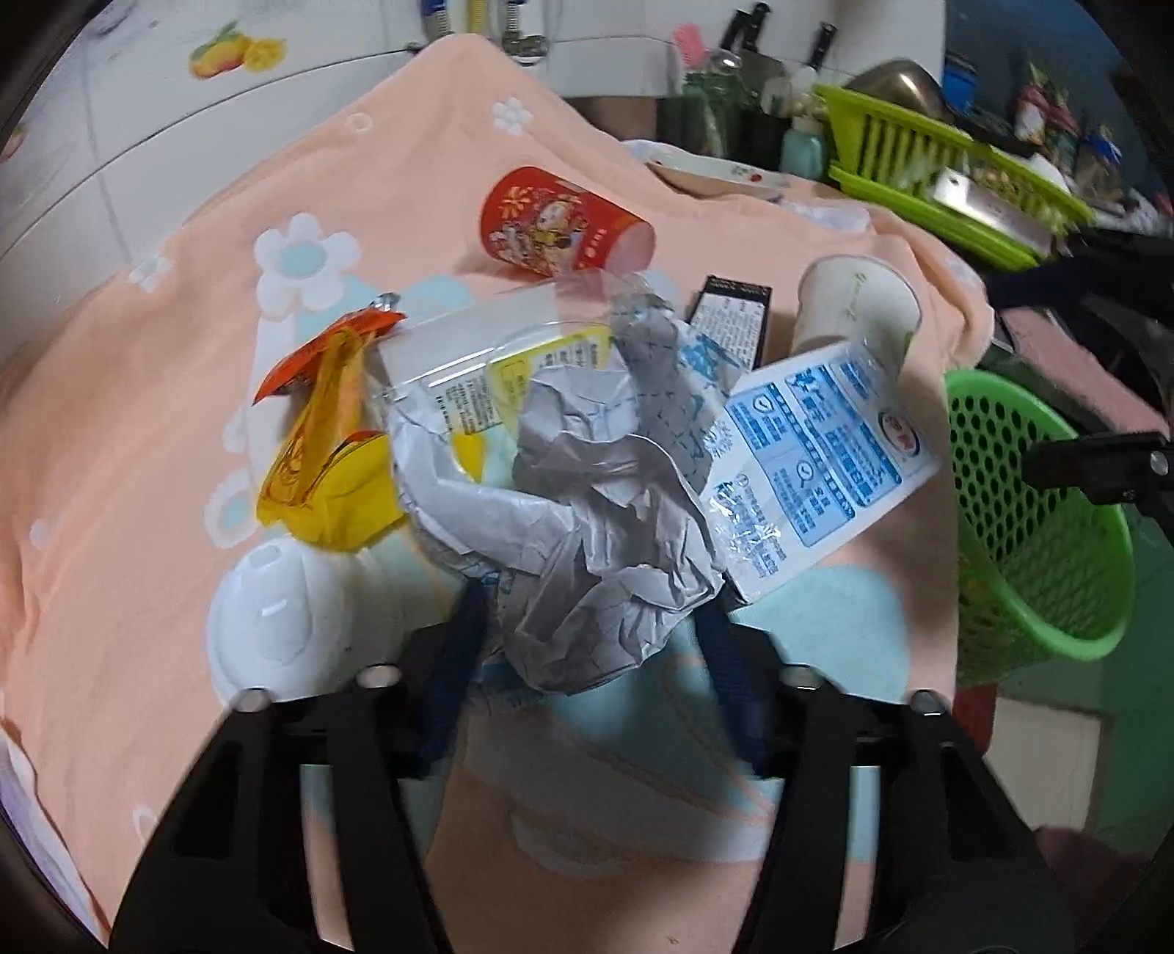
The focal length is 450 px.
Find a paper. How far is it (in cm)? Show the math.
Position in the image: (601, 548)
Edge pixels: (542, 369), (660, 648)
Apparent size = sqrt((660 - 542)^2 + (648 - 369)^2) = 303 px
Actual size ≈ 6.8 cm
Distance = focal length * actual size / apparent size = 450 * 6.8 / 303 = 10.1 cm
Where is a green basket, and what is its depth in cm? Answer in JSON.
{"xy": [878, 137], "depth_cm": 34.3}
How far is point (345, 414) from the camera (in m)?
0.158
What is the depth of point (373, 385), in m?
0.175
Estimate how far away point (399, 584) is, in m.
0.158
